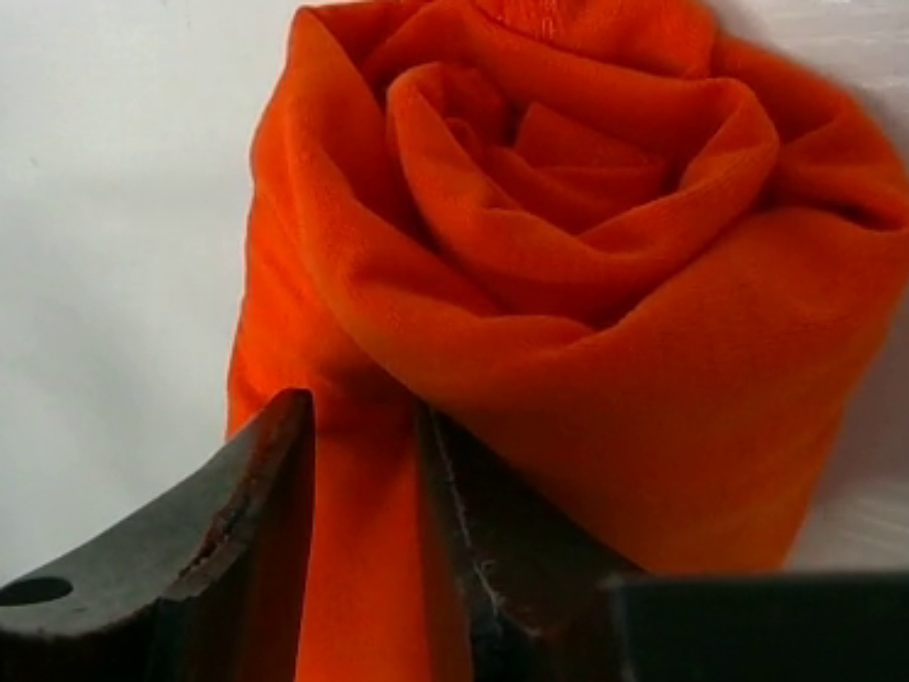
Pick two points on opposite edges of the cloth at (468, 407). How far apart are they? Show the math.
Physical size ≈ 9.1 cm
Endpoints: (243, 307), (788, 549)
Apparent size = √((788 − 243)² + (549 − 307)²) = 596 px
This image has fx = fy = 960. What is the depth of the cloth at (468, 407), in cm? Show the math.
Depth = focal length × physical size ÷ apparent size = 960 × 9.1 ÷ 596 = 14.7 cm
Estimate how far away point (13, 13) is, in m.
0.29
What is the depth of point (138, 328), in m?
0.31
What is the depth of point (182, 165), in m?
0.25
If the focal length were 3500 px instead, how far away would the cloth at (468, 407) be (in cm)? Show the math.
Depth = focal length × physical size ÷ apparent size = 3500 × 9.1 ÷ 596 = 53.4 cm
